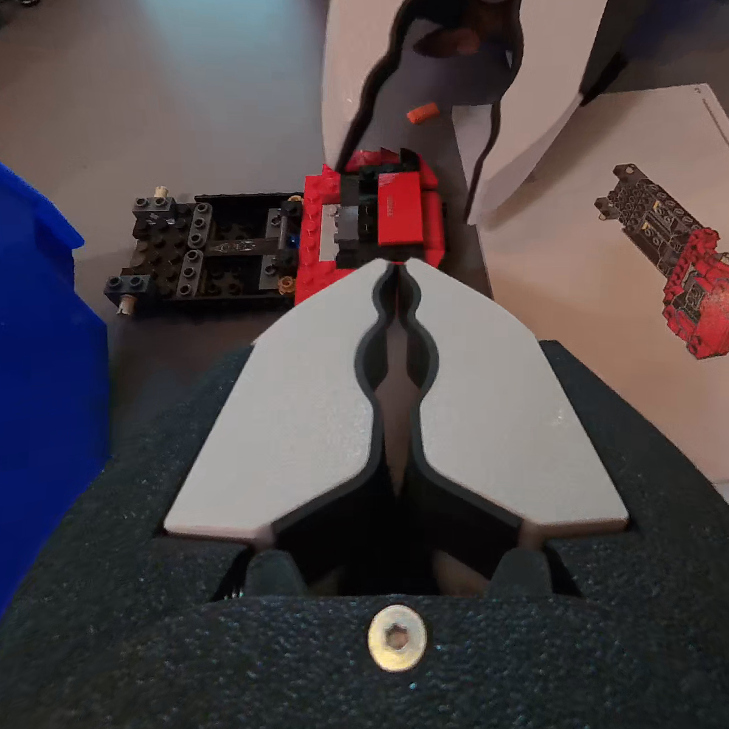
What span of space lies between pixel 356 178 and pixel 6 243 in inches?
4.52

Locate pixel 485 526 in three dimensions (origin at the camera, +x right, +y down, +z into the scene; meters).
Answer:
(0.017, 0.021, 0.069)

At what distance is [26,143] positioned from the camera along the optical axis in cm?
25.0

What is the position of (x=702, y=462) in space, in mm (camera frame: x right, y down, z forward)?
(110, 30, 156)

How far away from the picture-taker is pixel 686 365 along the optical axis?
0.549 feet

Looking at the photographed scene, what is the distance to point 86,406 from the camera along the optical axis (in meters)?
0.17

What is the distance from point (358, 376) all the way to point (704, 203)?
0.624 feet

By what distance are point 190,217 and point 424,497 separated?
0.588 feet

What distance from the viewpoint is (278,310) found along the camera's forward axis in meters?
0.20

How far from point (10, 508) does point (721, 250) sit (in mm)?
240

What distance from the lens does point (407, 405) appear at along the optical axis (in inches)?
6.97

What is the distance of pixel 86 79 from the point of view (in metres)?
0.26

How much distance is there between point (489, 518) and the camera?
6.8cm

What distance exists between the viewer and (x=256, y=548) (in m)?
0.07

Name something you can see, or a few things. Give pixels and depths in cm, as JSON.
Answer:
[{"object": "table", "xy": [194, 17], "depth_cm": 27.7}]
